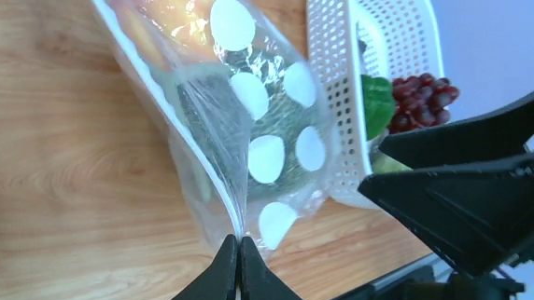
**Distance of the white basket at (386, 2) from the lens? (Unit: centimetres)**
54.8 centimetres

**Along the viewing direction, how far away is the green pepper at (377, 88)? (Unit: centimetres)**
39.2 centimetres

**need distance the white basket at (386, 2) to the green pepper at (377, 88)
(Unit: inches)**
9.7 inches

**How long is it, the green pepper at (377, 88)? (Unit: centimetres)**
6.5 centimetres

